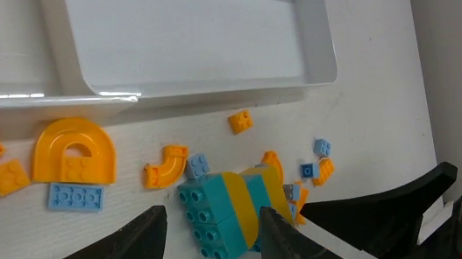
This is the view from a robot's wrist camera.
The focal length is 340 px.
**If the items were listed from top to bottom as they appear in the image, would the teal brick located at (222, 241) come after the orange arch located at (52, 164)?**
yes

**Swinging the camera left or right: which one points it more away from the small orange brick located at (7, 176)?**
right

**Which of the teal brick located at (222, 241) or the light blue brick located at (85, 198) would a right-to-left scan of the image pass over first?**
the teal brick

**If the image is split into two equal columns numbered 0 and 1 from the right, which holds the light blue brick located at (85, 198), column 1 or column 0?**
column 1

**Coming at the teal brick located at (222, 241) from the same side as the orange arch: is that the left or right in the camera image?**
left

